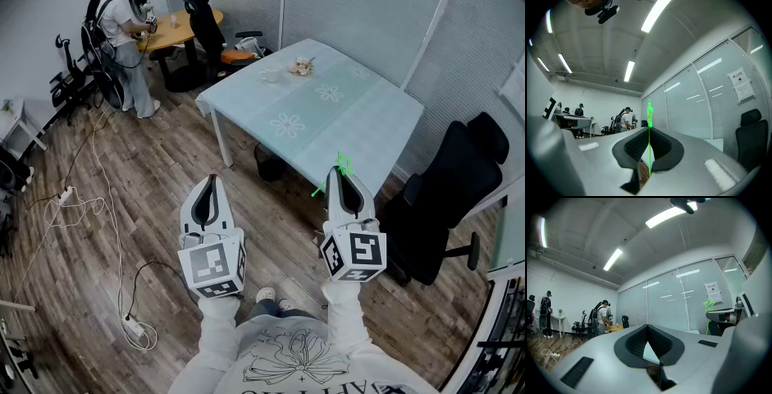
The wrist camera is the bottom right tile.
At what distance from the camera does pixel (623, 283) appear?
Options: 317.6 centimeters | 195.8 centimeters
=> 317.6 centimeters
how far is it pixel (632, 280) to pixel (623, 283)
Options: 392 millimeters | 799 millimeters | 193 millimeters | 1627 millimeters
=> 799 millimeters
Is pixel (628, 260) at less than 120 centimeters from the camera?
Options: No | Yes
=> No
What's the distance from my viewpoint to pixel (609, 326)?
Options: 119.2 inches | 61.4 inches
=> 61.4 inches
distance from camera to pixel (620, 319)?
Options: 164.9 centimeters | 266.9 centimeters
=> 266.9 centimeters
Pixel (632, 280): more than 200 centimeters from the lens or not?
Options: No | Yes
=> Yes
